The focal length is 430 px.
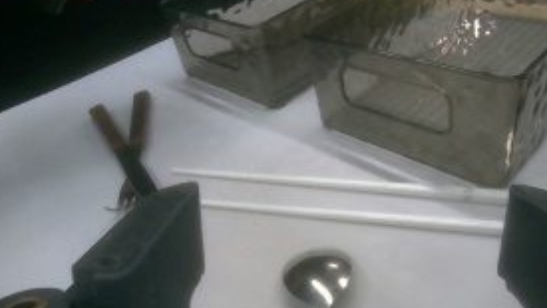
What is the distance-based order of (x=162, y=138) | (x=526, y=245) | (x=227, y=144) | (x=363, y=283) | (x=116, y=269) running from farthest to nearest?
(x=162, y=138) > (x=227, y=144) > (x=363, y=283) > (x=526, y=245) > (x=116, y=269)

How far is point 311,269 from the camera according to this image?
0.756 feet

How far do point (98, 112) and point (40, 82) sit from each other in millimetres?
756

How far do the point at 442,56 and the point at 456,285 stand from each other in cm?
25.4

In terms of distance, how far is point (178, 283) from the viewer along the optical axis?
84 mm

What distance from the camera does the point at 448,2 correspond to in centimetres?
41.8

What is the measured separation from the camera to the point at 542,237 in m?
0.081

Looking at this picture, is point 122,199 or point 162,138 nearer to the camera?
point 122,199

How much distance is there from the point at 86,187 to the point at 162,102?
0.413 feet

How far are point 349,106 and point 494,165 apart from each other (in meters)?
0.108

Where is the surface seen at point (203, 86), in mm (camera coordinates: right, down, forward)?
(-69, -68, 454)

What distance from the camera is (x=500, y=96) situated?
214 mm

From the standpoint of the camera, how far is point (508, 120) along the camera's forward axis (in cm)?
21.9

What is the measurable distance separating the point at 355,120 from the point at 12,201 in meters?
0.277

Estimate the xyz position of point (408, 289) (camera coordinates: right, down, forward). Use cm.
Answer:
(6.9, 6.9, 21.1)

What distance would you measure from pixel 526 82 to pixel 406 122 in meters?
0.077

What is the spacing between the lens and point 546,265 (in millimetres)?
80

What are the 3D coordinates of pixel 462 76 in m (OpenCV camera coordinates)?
(0.100, -0.041, 0.222)

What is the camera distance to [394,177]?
28.0 centimetres

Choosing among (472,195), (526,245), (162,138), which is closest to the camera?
(526,245)

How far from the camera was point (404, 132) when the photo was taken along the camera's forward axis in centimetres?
27.8

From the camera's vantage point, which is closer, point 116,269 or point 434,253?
point 116,269

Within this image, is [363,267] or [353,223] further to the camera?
[353,223]
